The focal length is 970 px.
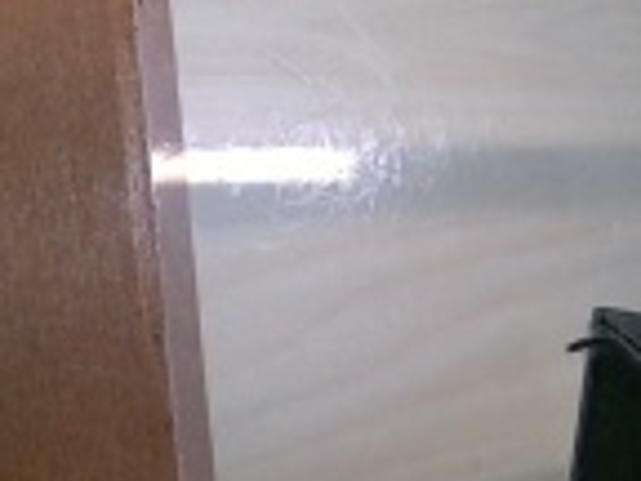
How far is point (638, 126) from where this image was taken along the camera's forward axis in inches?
10.78

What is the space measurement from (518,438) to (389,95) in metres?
0.084

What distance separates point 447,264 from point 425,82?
5.2 cm

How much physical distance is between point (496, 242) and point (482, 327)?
0.079 feet

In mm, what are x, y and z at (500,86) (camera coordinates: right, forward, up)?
(44, 253, 38)

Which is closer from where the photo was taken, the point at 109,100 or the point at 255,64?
the point at 109,100

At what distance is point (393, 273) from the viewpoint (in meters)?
0.201

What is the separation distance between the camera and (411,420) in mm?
183

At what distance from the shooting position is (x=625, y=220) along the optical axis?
249mm

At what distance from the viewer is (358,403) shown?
179 mm

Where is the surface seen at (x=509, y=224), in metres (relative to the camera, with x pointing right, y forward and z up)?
(0.042, 0.227, 0.003)

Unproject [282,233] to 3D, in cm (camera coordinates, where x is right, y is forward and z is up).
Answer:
(-0.8, 19.2, 0.1)

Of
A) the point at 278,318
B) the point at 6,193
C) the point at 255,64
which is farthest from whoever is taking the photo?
the point at 255,64

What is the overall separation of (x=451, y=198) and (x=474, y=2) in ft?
0.233

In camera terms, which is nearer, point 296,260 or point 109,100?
point 109,100

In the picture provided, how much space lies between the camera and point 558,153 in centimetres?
25.0

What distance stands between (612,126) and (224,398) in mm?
149

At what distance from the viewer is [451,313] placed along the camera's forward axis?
0.203m

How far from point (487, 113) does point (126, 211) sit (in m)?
0.179

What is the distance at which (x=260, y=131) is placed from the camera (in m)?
0.204

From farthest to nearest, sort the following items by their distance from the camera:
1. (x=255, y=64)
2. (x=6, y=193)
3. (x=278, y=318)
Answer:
(x=255, y=64)
(x=278, y=318)
(x=6, y=193)

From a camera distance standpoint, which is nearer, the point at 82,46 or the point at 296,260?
the point at 82,46

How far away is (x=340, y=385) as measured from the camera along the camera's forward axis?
179 mm
